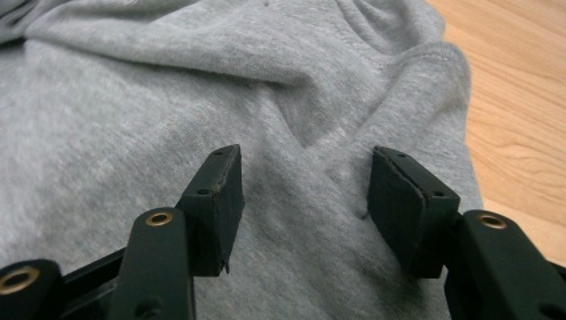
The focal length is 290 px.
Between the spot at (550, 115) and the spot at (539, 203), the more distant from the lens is the spot at (550, 115).
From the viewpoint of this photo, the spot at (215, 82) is 5 in away.
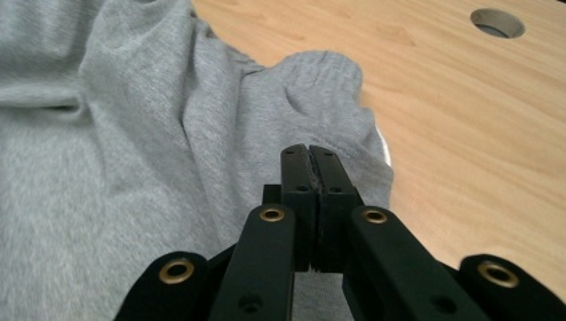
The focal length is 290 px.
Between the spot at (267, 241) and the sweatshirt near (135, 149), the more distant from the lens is the sweatshirt near (135, 149).
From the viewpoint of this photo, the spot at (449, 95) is 9 in away.
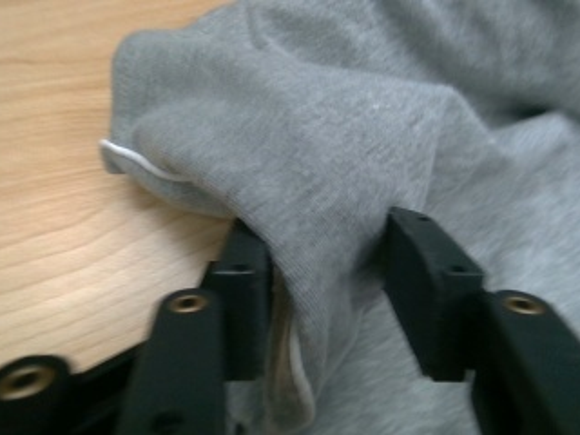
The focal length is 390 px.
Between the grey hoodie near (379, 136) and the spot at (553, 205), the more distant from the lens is the spot at (553, 205).
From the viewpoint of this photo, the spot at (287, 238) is 4 in away.
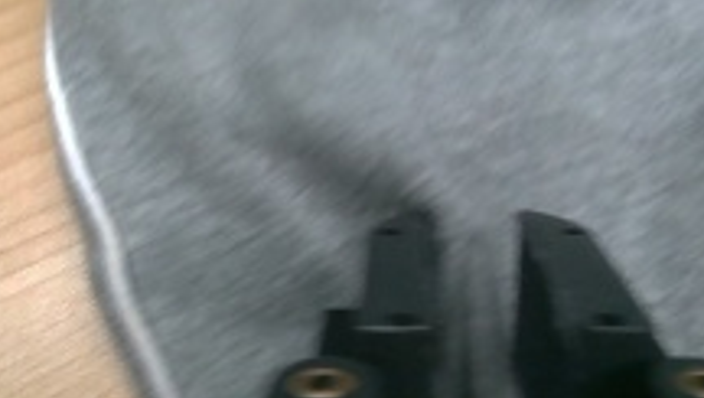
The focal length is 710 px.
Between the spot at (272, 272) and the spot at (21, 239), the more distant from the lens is the spot at (21, 239).
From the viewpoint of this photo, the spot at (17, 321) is 5 in away.
